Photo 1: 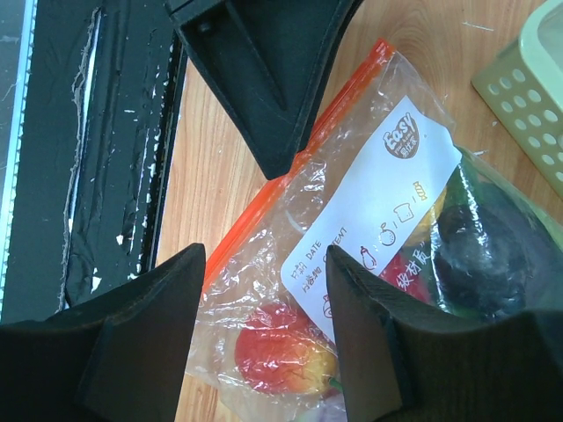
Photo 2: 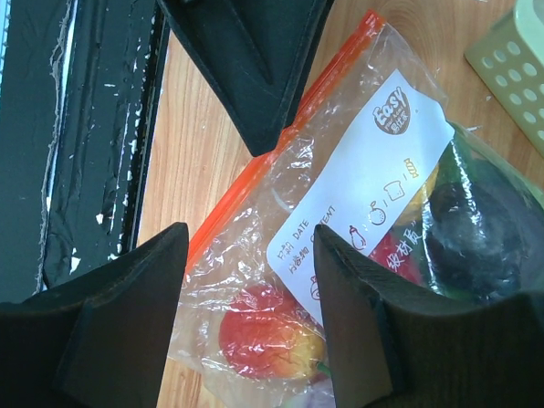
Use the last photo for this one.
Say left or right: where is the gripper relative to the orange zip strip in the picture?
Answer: Left
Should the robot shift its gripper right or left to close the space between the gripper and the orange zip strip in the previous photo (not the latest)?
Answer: Right
